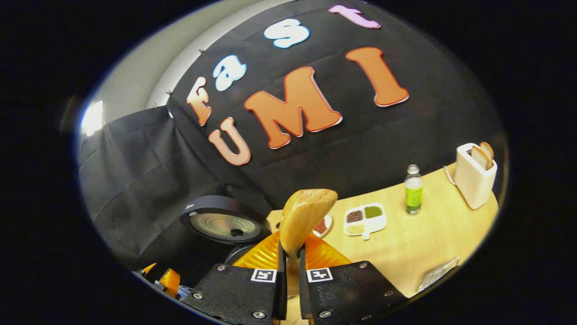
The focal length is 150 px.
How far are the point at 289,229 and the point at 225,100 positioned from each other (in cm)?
82.1

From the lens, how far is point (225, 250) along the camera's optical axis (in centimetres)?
81.6

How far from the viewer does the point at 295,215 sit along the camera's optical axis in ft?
0.31

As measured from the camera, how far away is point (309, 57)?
0.43m

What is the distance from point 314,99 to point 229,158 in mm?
673

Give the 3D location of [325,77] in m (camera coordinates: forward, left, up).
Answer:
(0.464, -0.142, 0.394)

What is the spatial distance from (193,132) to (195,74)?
51.1 centimetres

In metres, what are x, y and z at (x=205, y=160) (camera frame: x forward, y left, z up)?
(1.000, 0.647, 0.050)

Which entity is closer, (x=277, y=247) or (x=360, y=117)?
(x=277, y=247)

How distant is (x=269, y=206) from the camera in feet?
3.32

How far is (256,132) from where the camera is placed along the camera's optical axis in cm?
71.6

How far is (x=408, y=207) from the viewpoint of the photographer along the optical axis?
340 mm

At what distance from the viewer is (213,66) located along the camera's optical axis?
0.59 meters

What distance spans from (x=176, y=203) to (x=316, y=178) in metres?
1.05

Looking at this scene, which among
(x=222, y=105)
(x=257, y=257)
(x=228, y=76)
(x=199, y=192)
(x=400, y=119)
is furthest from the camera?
(x=199, y=192)

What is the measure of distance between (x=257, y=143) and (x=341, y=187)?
0.51 m

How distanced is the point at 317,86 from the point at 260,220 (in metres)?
0.56

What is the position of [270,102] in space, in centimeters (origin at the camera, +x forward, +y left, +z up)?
(57.3, 8.2, 31.1)

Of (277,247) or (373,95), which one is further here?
(373,95)

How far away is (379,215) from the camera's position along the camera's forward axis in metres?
0.43

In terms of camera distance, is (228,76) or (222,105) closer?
(228,76)

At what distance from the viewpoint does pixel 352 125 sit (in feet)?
1.77

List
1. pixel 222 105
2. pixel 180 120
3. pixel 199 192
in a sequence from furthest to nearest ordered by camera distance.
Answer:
pixel 199 192 > pixel 180 120 > pixel 222 105
